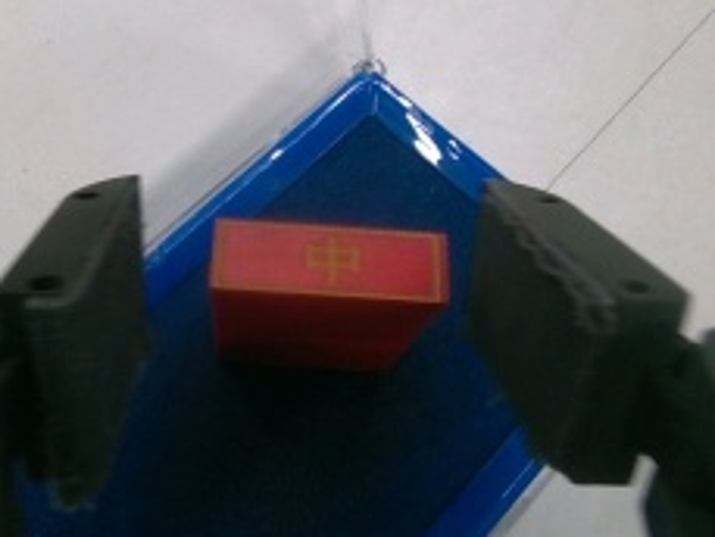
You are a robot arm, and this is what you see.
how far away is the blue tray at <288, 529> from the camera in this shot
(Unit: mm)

approx. 119mm

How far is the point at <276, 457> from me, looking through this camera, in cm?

approx. 12.3cm

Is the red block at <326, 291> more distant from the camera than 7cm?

yes

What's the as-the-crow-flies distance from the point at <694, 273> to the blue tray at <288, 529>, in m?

approx. 0.111m

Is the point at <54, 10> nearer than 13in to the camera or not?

yes

